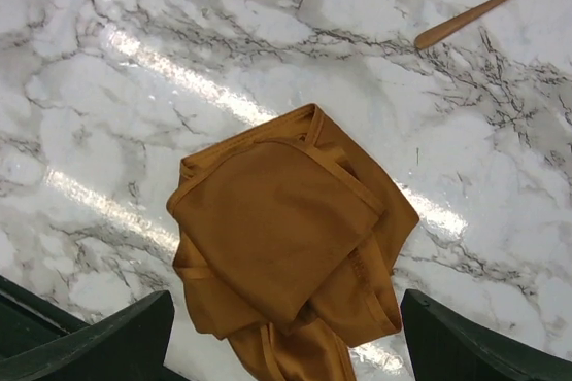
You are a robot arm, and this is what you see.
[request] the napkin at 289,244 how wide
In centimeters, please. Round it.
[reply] roughly 21 centimeters
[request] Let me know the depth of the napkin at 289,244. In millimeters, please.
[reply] The camera is 279 millimeters from the napkin at 289,244.
